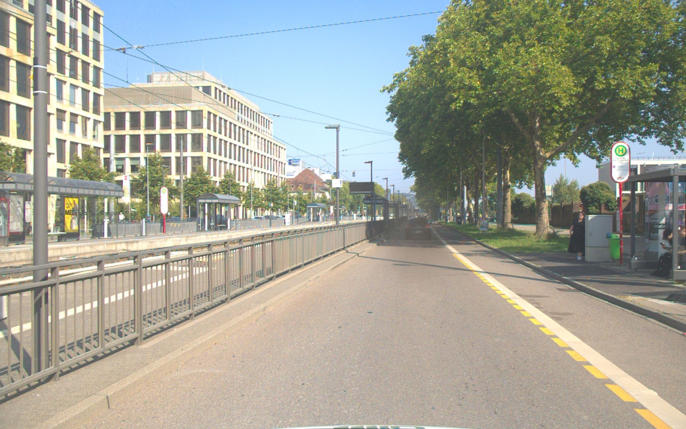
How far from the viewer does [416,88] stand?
32.4 metres

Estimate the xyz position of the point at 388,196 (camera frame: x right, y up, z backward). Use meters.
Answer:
(3.96, 1.34, -57.16)

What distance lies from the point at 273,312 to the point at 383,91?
26.2 m

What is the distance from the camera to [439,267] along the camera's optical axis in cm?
1797

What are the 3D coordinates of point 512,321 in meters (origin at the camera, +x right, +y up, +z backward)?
(2.45, -1.58, -8.66)

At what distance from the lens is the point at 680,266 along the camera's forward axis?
517 inches

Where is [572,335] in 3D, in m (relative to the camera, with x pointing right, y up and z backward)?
(3.03, -1.61, -7.83)

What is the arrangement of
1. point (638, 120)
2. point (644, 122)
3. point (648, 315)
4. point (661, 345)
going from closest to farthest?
point (661, 345)
point (648, 315)
point (638, 120)
point (644, 122)

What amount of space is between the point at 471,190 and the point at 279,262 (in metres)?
65.3

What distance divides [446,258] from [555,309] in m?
11.8

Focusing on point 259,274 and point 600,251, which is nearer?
point 259,274

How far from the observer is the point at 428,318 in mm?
8934

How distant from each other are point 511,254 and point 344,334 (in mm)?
17164

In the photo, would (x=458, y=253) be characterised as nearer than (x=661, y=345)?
No

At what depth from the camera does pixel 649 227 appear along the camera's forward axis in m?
16.9

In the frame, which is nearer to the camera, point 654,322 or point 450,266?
point 654,322

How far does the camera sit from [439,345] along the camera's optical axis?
6929mm

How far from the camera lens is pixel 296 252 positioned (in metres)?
13.8

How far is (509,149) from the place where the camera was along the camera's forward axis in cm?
4558

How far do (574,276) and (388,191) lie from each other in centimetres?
4229

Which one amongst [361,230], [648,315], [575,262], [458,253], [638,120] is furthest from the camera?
[638,120]

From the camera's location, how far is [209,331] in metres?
6.92

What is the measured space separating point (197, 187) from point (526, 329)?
71338 mm
